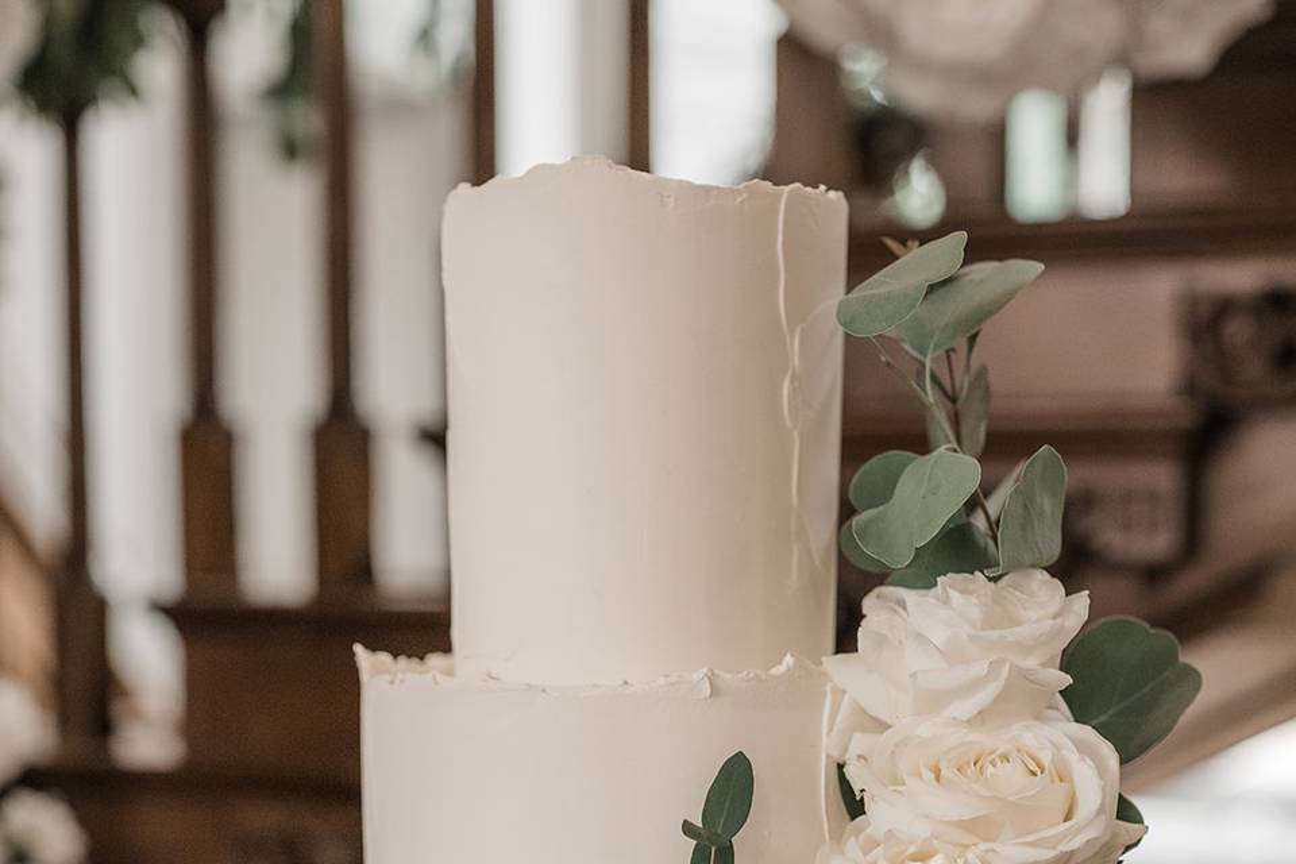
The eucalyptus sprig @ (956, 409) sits 84.9 centimeters from the camera.
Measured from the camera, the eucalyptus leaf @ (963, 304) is 80.7 centimeters away.
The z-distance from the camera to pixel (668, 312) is 83.2 centimeters.
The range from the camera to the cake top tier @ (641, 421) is 83.3 centimeters.
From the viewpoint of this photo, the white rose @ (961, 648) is 76.4 centimeters away.
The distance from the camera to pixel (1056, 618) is 76.8 centimeters.
